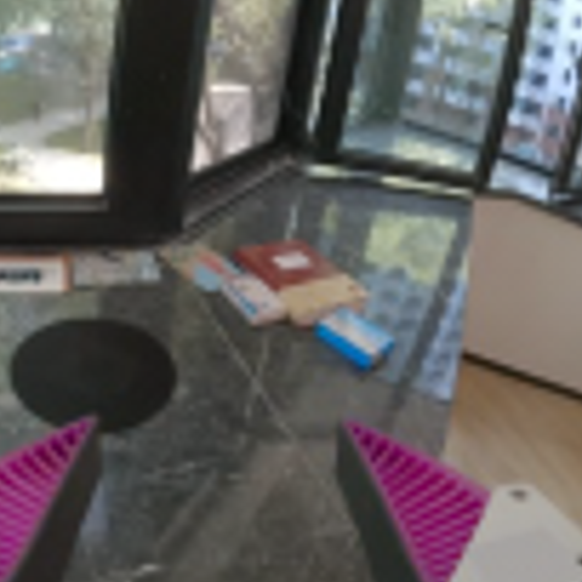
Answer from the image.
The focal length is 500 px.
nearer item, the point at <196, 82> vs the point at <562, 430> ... the point at <196, 82>
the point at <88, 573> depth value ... 0.38 m
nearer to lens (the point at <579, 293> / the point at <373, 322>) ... the point at <373, 322>
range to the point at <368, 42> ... 1.34 m
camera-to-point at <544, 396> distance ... 2.24 m
